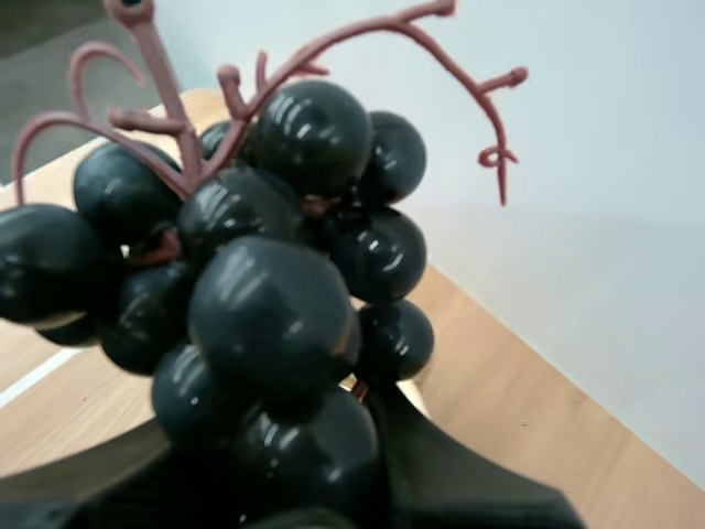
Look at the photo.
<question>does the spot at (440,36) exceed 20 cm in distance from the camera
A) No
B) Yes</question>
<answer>B) Yes</answer>
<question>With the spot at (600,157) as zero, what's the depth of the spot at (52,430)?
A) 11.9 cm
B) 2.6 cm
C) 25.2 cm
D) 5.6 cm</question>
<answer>A) 11.9 cm</answer>
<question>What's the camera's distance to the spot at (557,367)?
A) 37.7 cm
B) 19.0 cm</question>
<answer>A) 37.7 cm</answer>
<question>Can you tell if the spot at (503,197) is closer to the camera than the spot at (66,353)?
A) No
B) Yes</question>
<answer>B) Yes</answer>
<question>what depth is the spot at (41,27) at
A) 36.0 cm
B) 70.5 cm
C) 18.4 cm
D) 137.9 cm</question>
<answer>D) 137.9 cm</answer>
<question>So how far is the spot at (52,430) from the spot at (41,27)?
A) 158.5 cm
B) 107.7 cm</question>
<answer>A) 158.5 cm</answer>
